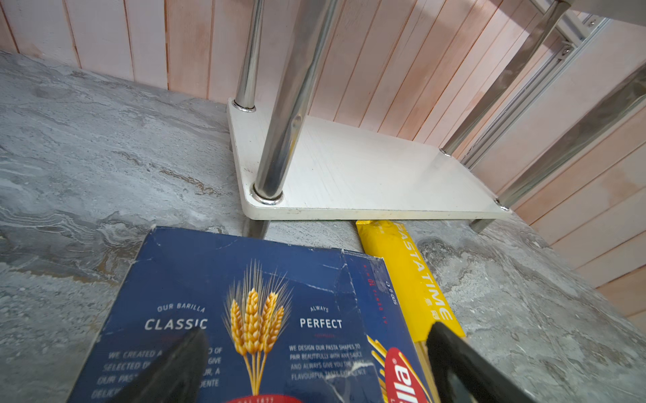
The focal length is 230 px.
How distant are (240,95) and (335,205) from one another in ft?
0.61

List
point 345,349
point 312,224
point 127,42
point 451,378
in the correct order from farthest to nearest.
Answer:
point 127,42 > point 312,224 > point 345,349 > point 451,378

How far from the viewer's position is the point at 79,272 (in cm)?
16.8

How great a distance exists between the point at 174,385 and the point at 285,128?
0.14 m

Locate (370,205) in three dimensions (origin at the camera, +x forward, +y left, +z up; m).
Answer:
(0.249, -0.058, 0.001)

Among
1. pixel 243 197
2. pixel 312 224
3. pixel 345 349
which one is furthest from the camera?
pixel 312 224

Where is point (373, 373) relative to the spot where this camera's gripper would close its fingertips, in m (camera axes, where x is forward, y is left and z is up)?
(0.032, -0.031, -0.038)

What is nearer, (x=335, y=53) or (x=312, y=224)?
(x=312, y=224)

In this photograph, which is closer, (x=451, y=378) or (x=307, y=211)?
(x=451, y=378)

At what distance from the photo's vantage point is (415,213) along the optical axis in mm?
280

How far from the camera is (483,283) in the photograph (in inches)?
13.46

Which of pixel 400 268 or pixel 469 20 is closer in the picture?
pixel 400 268

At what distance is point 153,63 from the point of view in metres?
0.37

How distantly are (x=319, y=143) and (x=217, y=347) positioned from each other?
0.798 ft

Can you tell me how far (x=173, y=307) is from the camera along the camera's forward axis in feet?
0.38

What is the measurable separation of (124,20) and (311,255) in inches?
17.10

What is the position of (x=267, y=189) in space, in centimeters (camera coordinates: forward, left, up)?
(19.1, 4.2, 1.3)

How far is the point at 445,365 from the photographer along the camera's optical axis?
8.5 centimetres

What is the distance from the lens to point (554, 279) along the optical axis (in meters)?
0.44

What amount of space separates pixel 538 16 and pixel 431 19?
28.0 centimetres

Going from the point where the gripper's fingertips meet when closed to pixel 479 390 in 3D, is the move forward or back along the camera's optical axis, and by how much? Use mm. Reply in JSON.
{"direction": "back", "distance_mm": 27}

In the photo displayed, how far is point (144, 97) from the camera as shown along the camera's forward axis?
343 mm

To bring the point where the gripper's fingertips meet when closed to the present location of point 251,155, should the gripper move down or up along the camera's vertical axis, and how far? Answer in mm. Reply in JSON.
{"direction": "up", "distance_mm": 98}

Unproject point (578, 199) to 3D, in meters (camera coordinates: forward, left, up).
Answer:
(0.559, -0.647, 0.014)

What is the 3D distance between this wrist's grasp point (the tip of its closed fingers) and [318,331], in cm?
4.2

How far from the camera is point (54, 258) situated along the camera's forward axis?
0.549 feet

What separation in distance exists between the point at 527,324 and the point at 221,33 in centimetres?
62.2
